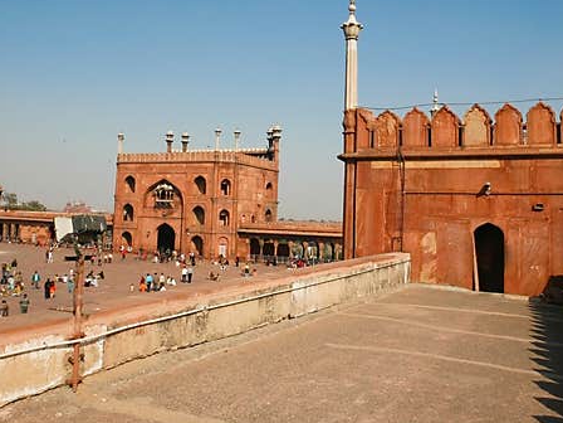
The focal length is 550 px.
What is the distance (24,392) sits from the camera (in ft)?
15.0

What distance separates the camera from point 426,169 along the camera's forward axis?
52.8 feet

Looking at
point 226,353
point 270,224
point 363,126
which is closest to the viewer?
point 226,353

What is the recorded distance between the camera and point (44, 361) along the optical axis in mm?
4731

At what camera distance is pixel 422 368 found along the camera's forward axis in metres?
6.43

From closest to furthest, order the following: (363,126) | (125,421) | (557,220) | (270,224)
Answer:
(125,421)
(557,220)
(363,126)
(270,224)

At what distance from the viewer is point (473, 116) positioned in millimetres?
15765

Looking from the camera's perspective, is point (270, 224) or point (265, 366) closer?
point (265, 366)

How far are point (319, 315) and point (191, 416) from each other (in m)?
5.50

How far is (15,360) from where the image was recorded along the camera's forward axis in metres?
4.49

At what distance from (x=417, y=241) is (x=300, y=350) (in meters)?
9.63

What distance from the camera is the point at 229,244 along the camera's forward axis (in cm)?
5437

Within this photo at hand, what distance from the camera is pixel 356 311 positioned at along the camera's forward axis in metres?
10.5

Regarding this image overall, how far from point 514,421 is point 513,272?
10.7 m

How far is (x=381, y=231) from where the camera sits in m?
16.6

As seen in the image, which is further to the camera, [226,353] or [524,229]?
[524,229]

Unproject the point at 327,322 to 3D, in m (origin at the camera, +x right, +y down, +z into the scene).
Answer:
(0.77, 1.87, 9.28)

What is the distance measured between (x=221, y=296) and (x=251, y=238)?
1867 inches

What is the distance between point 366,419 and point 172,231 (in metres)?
54.1

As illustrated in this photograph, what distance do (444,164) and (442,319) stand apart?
22.9ft

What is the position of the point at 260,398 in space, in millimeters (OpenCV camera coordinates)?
(-191, 1739, 5165)

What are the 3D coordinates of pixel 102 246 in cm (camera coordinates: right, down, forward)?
(-1939, 376, 6011)

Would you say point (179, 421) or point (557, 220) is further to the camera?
point (557, 220)
